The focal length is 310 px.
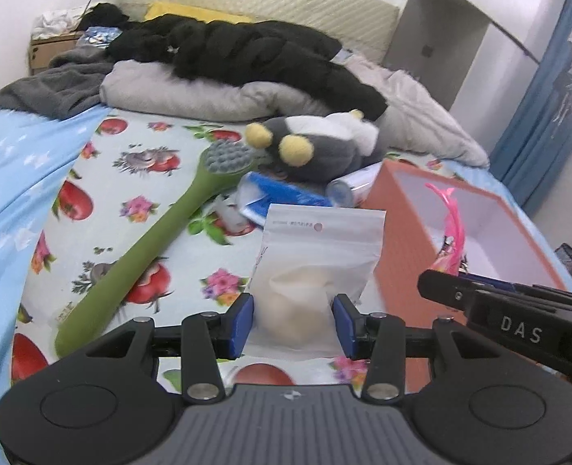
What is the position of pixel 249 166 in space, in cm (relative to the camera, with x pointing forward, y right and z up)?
(50.9, -6.2, 11.3)

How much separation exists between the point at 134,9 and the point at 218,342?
6.799 feet

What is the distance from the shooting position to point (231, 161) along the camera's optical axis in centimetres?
48.2

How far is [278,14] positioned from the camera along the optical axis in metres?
1.56

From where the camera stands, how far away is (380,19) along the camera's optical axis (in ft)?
5.43

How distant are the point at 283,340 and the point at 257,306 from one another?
0.02 m

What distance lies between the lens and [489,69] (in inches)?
61.22

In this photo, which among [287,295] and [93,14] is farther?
[93,14]

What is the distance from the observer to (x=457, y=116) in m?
1.83

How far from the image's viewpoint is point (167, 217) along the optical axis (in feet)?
1.27

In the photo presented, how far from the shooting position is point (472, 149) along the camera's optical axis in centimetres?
97.2

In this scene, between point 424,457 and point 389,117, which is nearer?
point 424,457

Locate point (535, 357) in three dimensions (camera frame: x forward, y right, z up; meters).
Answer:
(0.079, 0.094, -0.047)

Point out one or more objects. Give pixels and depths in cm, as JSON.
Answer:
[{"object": "white cylinder", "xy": [352, 182], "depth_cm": 51.4}, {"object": "orange box", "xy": [401, 235], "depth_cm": 39.2}, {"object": "long green brush", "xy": [152, 251], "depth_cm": 34.9}]

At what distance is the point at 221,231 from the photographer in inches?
16.91

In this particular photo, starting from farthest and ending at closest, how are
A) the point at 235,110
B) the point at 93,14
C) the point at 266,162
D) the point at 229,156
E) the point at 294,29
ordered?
the point at 93,14
the point at 294,29
the point at 235,110
the point at 266,162
the point at 229,156

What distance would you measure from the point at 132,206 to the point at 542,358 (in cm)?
47.7

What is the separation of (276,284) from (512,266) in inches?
21.69
